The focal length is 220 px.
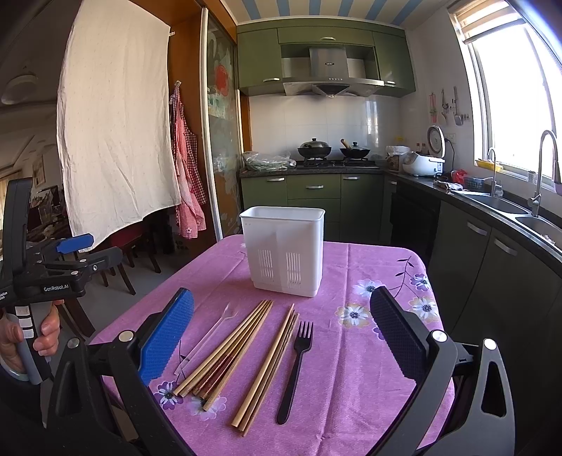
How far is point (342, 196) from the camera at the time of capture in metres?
1.829

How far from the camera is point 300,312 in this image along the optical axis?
36.3 cm

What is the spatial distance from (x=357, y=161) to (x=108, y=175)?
2013 millimetres

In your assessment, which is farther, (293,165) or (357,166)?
(293,165)

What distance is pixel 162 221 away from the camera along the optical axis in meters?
2.149

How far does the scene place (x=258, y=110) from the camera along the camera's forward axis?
83.00 inches

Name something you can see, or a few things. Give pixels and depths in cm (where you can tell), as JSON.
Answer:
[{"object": "white slotted utensil holder", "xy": [286, 254], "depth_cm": 37.4}, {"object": "stove", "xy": [330, 165], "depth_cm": 188.9}, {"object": "clear plastic spoon", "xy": [207, 339]}, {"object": "black fork", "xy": [295, 365], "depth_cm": 25.6}]

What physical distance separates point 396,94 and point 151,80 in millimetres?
2278

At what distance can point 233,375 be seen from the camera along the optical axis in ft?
0.801

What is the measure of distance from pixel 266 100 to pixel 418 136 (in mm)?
1651

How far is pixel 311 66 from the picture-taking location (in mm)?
1614

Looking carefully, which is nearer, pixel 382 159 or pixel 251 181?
pixel 251 181

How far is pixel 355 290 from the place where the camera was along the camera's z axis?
0.403 metres

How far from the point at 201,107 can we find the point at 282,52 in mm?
1319

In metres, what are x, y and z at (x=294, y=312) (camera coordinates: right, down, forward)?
(0.027, 0.143, 0.363)

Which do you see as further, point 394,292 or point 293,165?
point 293,165

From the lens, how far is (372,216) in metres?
1.867

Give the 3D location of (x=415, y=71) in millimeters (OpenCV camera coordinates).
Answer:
(1353, -1589, 1370)
